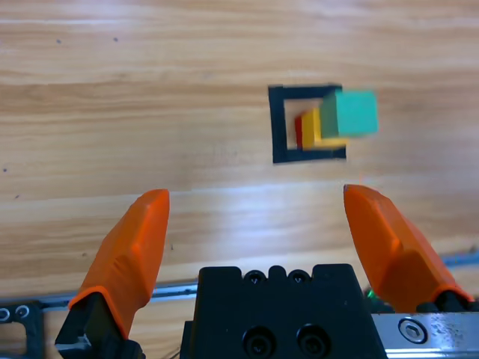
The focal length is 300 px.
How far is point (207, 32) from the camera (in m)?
0.376
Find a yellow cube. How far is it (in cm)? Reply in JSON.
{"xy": [311, 138], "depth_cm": 33.4}
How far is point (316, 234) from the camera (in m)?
0.390
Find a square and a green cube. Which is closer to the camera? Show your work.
Square: pixel (278, 93), depth ≈ 38.6 cm
Green cube: pixel (348, 112), depth ≈ 27.7 cm
Depths: 27.7 < 38.6
Closer: green cube
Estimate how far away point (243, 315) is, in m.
0.065
